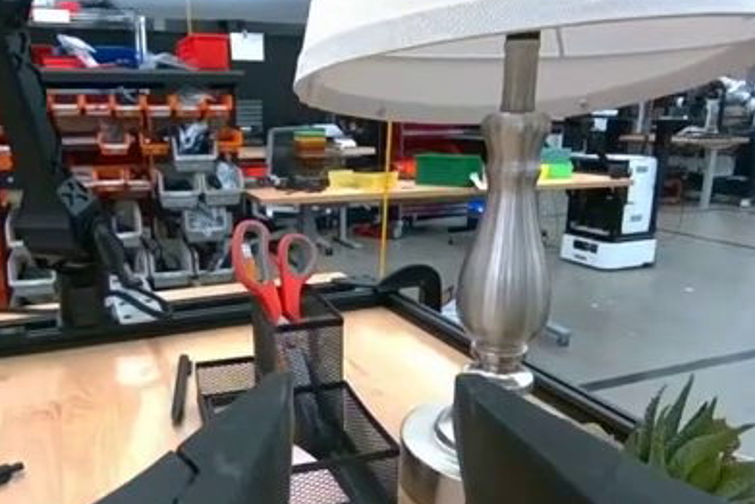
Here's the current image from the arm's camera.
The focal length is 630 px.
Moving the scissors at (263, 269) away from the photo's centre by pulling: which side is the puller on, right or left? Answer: left
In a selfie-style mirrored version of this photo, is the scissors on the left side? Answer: no
